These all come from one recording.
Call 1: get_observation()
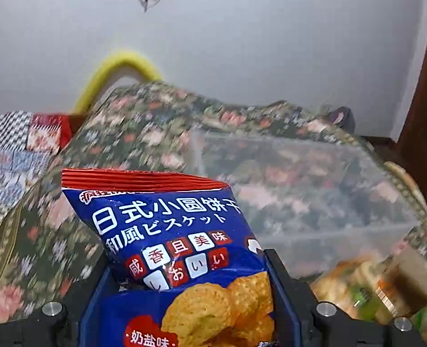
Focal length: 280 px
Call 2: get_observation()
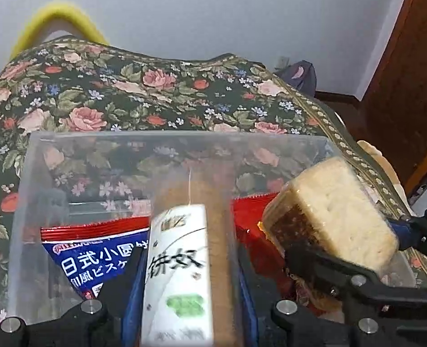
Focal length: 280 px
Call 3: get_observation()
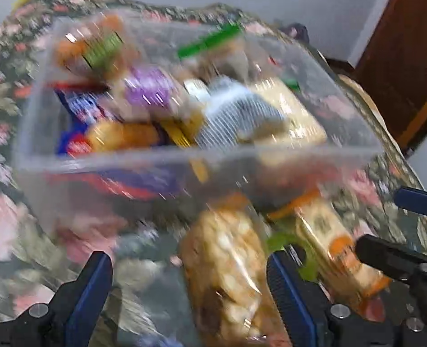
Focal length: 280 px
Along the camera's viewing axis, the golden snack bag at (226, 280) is 0.122 m out.
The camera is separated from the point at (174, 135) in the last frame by 0.174 m.
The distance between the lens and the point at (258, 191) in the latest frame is 0.193 m.
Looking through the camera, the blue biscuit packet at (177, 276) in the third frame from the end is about 0.089 m away.
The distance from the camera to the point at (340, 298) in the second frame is 0.102 m.
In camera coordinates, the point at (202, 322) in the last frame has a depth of 0.134 m.
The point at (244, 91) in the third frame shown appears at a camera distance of 0.177 m.
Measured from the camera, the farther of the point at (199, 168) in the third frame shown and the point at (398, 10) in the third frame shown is the point at (398, 10) in the third frame shown.
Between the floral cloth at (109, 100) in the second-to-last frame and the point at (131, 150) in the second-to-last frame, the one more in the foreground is the point at (131, 150) in the second-to-last frame.
